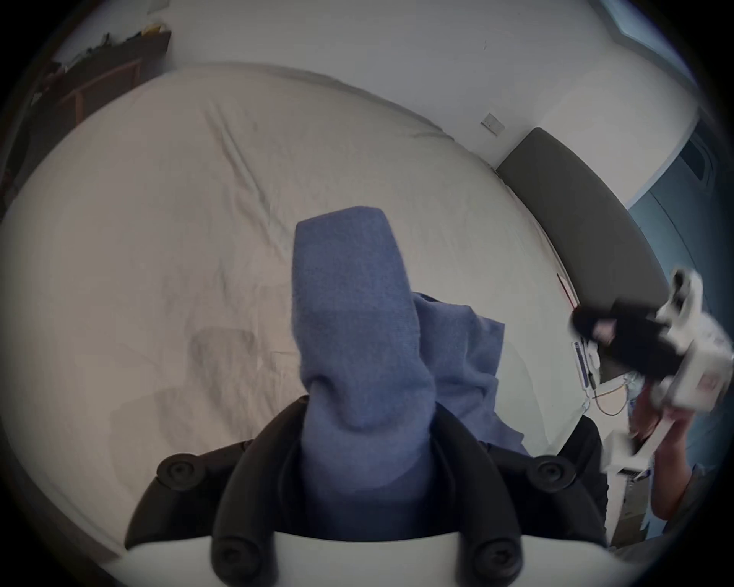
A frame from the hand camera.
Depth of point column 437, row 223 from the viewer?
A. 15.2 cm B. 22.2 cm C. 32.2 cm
C

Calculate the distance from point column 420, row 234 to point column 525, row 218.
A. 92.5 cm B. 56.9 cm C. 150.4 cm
A

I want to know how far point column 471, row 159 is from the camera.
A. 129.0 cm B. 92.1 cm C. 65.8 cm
B

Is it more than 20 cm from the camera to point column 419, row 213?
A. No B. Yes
B

